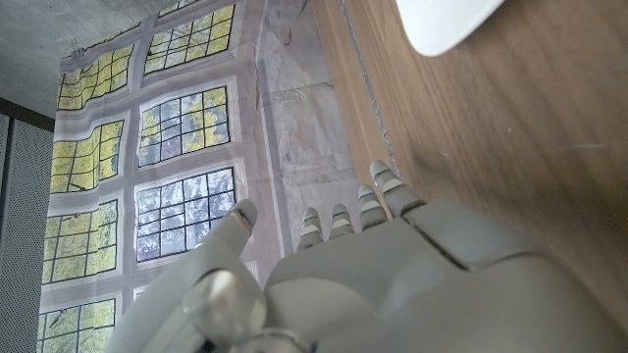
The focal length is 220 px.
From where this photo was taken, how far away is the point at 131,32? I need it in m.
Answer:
0.77
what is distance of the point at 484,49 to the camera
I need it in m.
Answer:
0.10
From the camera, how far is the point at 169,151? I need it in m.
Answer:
0.59
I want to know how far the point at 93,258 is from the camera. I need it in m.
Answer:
0.60
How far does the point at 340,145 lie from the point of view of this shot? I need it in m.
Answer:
0.55
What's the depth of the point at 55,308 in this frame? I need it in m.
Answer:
0.55
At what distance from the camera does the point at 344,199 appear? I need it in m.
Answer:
0.51
